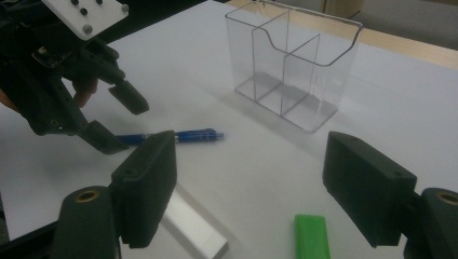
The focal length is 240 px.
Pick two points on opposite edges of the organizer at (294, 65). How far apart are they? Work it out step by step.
Actual size: about 12.8 cm
Edges: (231, 52), (346, 80)
Apparent size = sqrt((346 - 231)^2 + (80 - 52)^2) = 118 px
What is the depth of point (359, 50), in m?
0.363
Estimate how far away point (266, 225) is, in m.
0.198
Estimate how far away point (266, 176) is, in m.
0.229
